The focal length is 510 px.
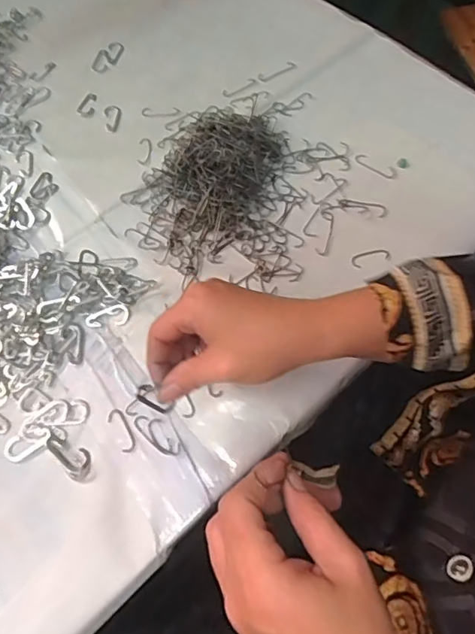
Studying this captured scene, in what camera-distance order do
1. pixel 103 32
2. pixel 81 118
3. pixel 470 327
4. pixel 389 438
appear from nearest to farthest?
1. pixel 470 327
2. pixel 389 438
3. pixel 81 118
4. pixel 103 32

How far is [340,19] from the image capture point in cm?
57.9

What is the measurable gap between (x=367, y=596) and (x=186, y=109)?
46.3 centimetres

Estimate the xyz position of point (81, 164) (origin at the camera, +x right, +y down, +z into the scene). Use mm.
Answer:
(-164, -161, 510)

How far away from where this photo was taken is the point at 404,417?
480 mm

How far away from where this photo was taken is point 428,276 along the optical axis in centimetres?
32.1

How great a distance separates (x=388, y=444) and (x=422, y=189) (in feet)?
0.781

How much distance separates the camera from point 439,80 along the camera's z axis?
1.757 feet

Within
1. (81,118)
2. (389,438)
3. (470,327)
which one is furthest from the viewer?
(81,118)

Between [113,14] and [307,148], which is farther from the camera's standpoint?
[113,14]

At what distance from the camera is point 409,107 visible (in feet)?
1.708

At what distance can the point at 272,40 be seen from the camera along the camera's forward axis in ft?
1.842

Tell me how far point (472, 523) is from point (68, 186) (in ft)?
1.416

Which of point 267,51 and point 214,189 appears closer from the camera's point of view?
point 214,189

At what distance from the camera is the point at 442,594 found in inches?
11.87

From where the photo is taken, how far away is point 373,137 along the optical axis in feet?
1.662

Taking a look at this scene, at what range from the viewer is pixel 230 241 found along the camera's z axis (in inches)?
18.38

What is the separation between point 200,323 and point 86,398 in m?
0.151

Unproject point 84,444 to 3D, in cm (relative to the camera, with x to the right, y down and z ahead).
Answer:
(-11.7, 9.3, 40.7)

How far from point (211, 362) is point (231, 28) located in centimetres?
45.3

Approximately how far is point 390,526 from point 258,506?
0.706 feet

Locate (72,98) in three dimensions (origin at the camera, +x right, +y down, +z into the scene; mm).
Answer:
(-189, -249, 544)
